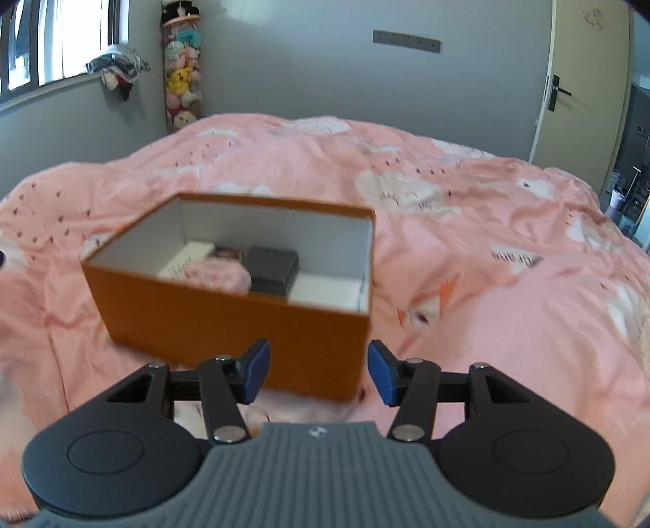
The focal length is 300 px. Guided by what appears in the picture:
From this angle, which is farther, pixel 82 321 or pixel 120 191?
pixel 120 191

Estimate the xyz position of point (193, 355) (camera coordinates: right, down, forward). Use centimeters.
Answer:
(-12.7, 8.2, 27.7)

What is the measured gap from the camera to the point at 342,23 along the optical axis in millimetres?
1430

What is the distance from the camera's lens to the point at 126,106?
1.402 m

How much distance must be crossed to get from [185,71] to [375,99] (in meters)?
1.296

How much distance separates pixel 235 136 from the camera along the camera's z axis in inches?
36.97

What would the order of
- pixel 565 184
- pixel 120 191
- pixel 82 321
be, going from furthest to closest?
1. pixel 565 184
2. pixel 120 191
3. pixel 82 321

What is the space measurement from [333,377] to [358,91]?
193.2 cm

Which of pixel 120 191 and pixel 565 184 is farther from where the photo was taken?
pixel 565 184

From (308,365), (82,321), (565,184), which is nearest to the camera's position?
(308,365)

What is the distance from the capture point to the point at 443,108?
1.637 m

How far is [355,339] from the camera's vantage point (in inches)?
9.05

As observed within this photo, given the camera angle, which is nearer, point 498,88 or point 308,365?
point 308,365

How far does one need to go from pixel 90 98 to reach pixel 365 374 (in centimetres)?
188.2

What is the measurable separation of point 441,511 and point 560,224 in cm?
81.9

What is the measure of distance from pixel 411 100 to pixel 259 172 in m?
1.598

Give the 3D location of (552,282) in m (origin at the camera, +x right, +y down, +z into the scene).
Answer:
(0.250, 0.010, 0.258)

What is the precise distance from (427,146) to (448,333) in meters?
0.884

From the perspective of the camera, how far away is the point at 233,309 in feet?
0.764

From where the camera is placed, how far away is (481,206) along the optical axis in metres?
0.634

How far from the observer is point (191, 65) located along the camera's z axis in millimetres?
1580

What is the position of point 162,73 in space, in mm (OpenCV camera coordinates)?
(-1122, -1421, 1599)

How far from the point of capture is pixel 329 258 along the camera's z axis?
0.441 metres
